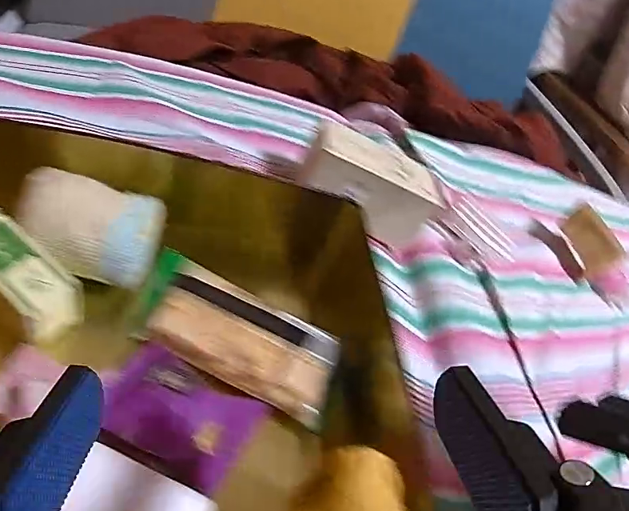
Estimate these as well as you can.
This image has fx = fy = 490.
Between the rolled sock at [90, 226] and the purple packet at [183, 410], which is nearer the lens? The purple packet
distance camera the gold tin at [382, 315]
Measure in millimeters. 236 millimeters
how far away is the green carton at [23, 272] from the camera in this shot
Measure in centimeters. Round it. 19 centimeters
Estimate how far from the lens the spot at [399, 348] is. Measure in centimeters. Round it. 22 centimeters
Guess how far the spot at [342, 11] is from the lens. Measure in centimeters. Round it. 89 centimeters
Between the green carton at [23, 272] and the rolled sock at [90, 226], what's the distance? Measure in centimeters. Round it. 4 centimeters
